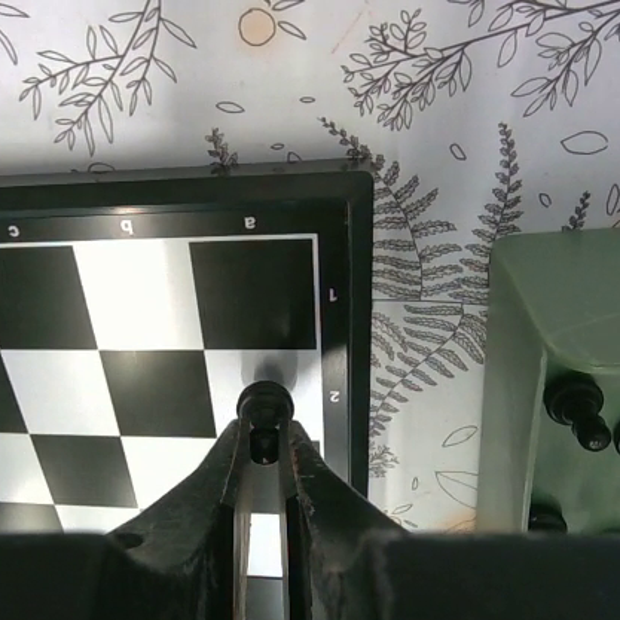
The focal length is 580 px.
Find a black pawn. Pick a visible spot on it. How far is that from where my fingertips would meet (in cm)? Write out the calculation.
Where the fingertips would meet: pixel (262, 439), depth ≈ 14.9 cm
Black pawn: pixel (571, 397), depth ≈ 16.7 cm
Forward = object depth − fingertip depth = 16.7 − 14.9 = 1.8 cm
Right of the fingertips ≈ 8.9 cm
Down from the fingertips ≈ -0.9 cm
Total distance = √(forward² + right² + down²) = √(1.8² + 8.9² + (-0.9)²) = 9.1 cm
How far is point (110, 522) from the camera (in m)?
0.206
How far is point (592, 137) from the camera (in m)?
0.138
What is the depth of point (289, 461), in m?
0.114
